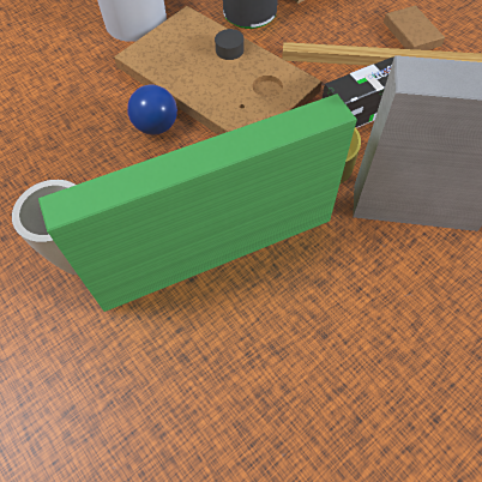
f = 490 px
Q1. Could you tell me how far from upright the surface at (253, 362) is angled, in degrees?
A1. 90 deg

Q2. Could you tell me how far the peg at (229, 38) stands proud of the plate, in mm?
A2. 13 millimeters

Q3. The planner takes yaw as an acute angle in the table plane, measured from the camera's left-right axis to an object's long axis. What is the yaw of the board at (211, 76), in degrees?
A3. 41 deg

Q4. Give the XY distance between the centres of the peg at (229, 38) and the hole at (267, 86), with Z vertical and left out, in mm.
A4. 57 millimeters

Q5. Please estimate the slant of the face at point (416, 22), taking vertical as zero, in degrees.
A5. 90 deg

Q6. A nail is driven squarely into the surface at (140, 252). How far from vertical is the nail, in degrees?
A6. 90 deg

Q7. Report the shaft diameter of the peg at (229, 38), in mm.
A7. 26 millimeters

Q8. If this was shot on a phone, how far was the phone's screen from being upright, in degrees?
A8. 61 deg

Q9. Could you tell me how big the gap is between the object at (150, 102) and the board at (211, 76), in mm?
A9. 9 millimeters

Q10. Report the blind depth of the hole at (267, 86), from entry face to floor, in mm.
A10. 6 millimeters

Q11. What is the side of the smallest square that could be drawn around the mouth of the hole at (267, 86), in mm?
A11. 26 millimeters

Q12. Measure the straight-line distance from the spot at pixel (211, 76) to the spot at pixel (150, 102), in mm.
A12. 75 millimeters

